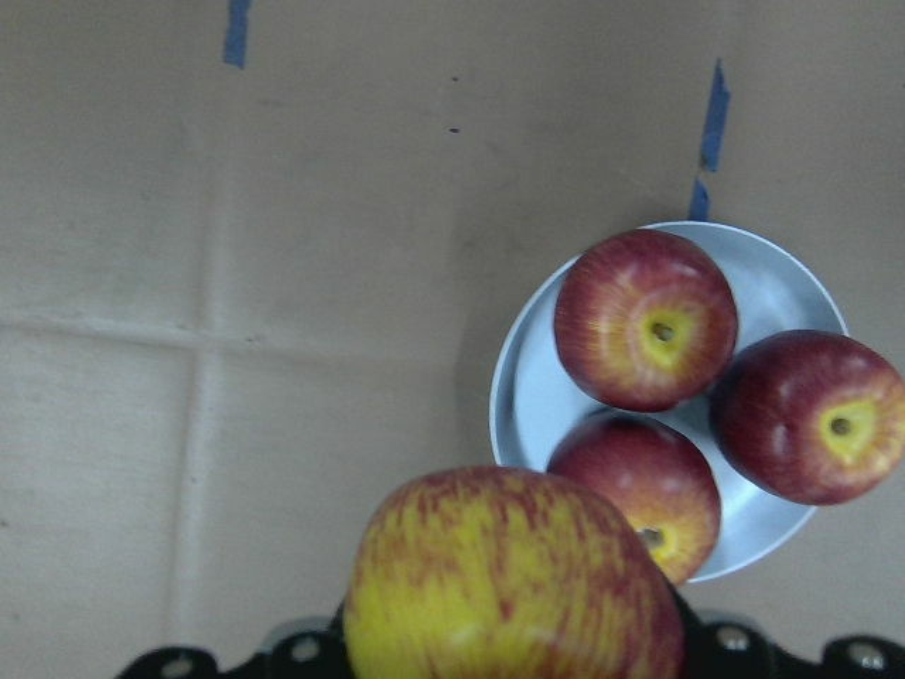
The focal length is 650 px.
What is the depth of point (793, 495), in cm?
28.0
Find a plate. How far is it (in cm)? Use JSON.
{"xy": [539, 403], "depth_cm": 32.8}
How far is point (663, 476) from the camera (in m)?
0.27
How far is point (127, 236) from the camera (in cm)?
31.5
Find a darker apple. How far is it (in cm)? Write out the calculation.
Position in the image: (645, 321)
Endpoints: (555, 320), (737, 320)
Apparent size = 737 − 555 = 182 px
Physical size ≈ 7.3 cm
Depth = focal length × physical size / apparent size = 650 × 7.3 / 182 = 26.1 cm
